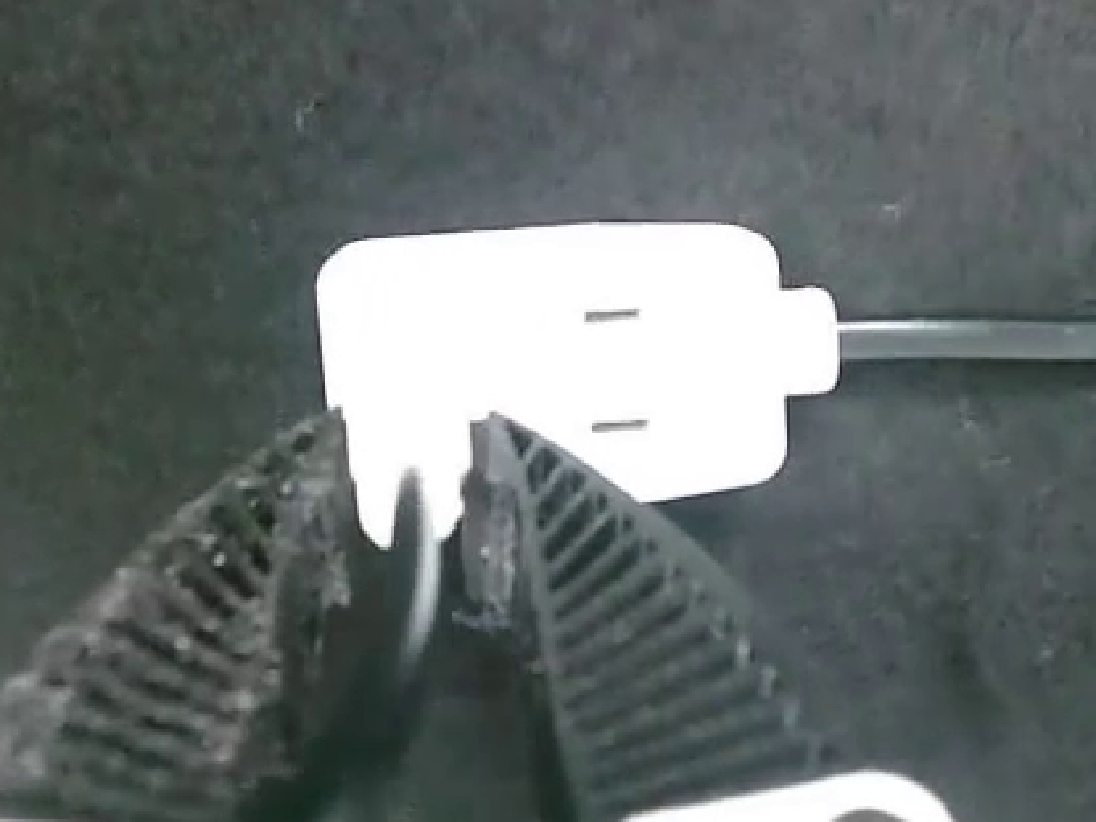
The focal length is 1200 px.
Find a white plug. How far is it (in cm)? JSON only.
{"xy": [653, 347], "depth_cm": 13.7}
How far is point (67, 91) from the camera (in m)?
0.134
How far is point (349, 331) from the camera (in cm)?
13.1
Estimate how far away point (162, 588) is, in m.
0.101
